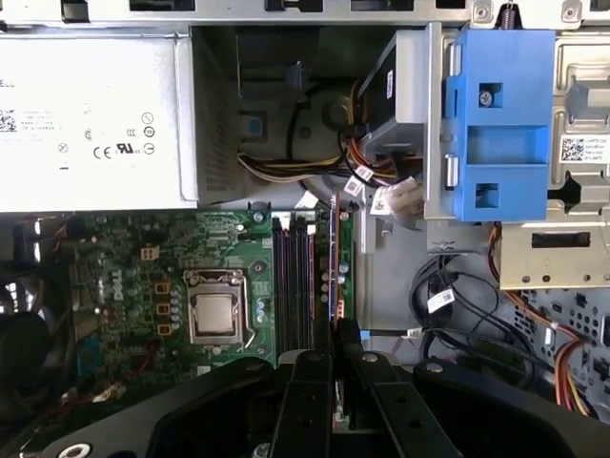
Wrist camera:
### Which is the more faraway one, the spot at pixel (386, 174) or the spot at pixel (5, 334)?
the spot at pixel (386, 174)

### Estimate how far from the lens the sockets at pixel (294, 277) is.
12.5 in

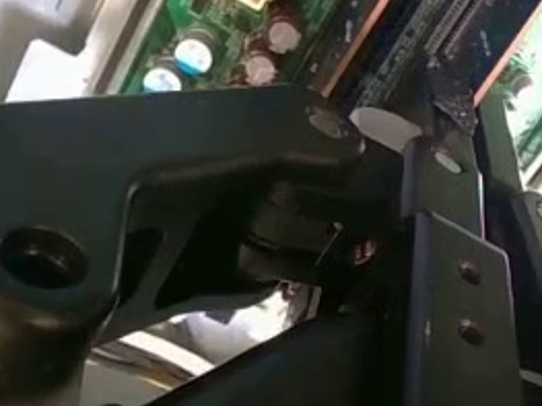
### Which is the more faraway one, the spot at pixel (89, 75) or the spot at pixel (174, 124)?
the spot at pixel (89, 75)

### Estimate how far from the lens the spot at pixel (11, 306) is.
2.7 in

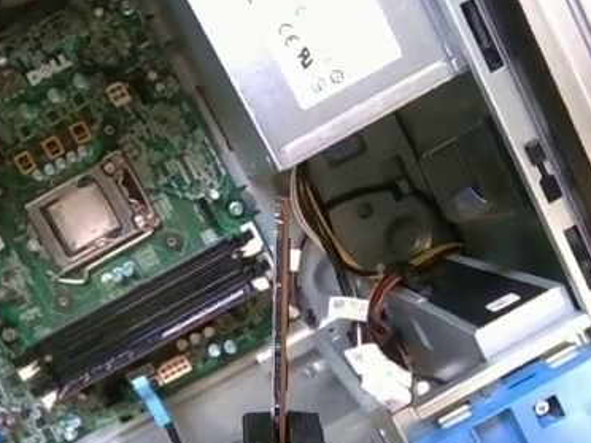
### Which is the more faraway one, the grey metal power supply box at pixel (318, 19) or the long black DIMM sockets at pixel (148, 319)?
the long black DIMM sockets

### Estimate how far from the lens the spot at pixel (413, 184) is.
15.9 in

